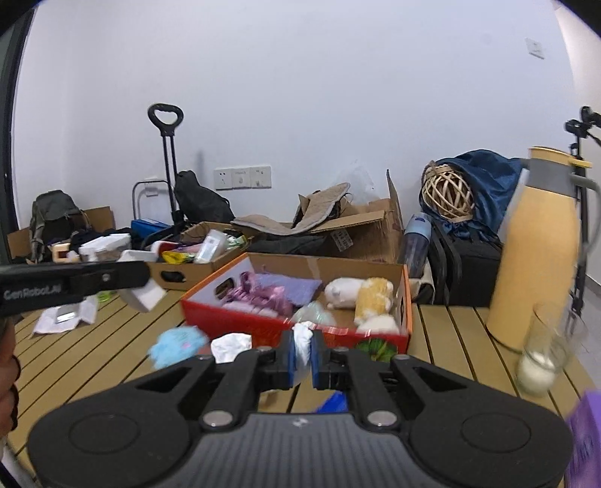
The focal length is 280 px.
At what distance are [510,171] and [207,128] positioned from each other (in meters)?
1.152

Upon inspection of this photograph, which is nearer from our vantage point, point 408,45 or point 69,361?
point 69,361

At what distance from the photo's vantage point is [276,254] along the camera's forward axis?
59.4 cm

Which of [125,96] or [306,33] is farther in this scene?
[125,96]

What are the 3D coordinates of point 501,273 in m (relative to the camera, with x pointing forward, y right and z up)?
(0.364, 0.320, -0.003)

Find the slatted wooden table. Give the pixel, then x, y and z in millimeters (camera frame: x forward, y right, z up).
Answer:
[451,345], at (369, 226, -113)

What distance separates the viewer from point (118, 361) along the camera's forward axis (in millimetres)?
349

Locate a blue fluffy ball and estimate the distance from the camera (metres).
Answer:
(177, 344), 0.342 metres

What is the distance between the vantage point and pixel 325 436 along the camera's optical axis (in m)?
0.051

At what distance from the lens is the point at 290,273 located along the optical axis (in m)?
0.563

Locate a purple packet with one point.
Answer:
(586, 432)

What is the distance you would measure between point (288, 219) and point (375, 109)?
55.0 centimetres

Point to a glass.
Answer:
(545, 349)

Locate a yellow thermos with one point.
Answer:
[537, 263]

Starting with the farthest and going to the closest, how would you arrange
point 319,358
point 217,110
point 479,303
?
1. point 217,110
2. point 479,303
3. point 319,358

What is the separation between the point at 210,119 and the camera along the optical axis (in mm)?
1007

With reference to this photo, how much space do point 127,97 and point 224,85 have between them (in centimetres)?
59.3

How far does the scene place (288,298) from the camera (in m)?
0.480

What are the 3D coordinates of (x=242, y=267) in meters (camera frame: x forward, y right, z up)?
(0.555, -0.118, 0.006)

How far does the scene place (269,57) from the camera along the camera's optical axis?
0.857m

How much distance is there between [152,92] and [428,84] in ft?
3.951

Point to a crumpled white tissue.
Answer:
[302,340]

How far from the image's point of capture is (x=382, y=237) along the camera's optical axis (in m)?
0.650
